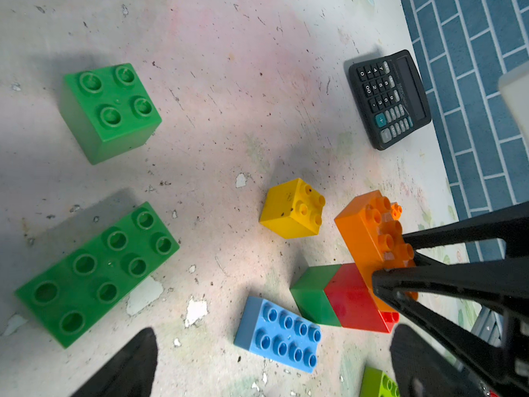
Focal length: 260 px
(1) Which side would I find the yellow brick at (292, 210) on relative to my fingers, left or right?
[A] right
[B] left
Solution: A
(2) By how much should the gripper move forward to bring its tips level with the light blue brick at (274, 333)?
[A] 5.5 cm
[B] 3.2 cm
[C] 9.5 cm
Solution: A
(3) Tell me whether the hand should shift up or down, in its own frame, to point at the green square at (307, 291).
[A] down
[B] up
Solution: A
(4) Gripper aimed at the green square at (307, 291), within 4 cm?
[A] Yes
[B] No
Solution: B
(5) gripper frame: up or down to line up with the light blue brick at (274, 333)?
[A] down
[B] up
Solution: A
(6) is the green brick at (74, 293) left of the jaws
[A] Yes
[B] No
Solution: A
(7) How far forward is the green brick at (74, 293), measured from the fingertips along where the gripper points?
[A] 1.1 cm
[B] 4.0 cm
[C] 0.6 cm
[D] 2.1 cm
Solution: D
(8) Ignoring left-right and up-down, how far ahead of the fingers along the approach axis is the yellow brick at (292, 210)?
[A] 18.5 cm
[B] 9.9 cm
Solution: B
